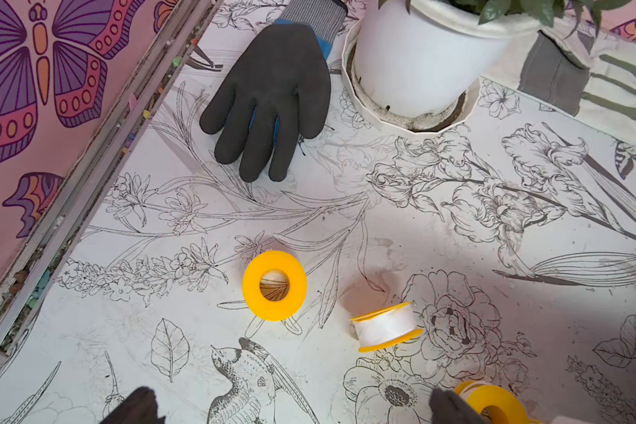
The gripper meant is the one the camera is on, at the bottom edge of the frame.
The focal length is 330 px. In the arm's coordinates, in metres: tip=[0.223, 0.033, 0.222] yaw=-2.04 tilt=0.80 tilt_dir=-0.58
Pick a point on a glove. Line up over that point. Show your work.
Glove: at (268, 105)
Going straight down, the gripper lands at: (271, 362)
Error right in the picture ~ -0.009 m
Error up in the picture ~ 0.237 m
Picture right, in the arm's axes = (cos(yaw), sin(yaw)) = (cos(-2.04), sin(-2.04)) = (-0.452, -0.892)
Picture up, in the arm's axes = (-sin(yaw), cos(yaw)) = (0.892, -0.452)
Move = error right * picture right + error up * picture up = -0.009 * (-0.452, -0.892) + 0.237 * (0.892, -0.452) = (0.215, -0.099) m
New position = tip + move = (0.223, 0.033) + (0.215, -0.099) = (0.438, -0.066) m
Length of the move = sqrt(0.215**2 + (-0.099)**2) = 0.237 m
Lined up to begin with (within 0.02 m)? 0.237 >= 0.02, so no
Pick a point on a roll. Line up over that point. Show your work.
Roll: at (386, 328)
Going straight down, the gripper lands at: (271, 362)
Error right in the picture ~ 0.091 m
Error up in the picture ~ 0.026 m
Picture right, in the arm's axes = (cos(yaw), sin(yaw)) = (cos(-2.04), sin(-2.04)) = (-0.452, -0.892)
Picture up, in the arm's axes = (-sin(yaw), cos(yaw)) = (0.892, -0.452)
Move = error right * picture right + error up * picture up = 0.091 * (-0.452, -0.892) + 0.026 * (0.892, -0.452) = (-0.018, -0.093) m
New position = tip + move = (0.223, 0.033) + (-0.018, -0.093) = (0.205, -0.060) m
Length of the move = sqrt((-0.018)**2 + (-0.093)**2) = 0.095 m
Lined up to begin with (within 0.02 m)? 0.095 >= 0.02, so no
